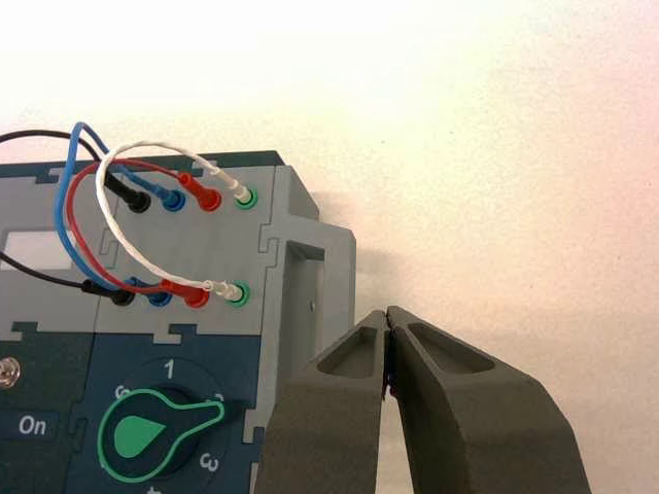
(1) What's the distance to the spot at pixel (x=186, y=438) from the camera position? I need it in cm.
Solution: 20.9 cm
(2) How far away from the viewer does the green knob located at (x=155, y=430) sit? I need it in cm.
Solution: 21.0 cm
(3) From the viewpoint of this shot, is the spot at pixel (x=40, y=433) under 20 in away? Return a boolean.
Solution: True
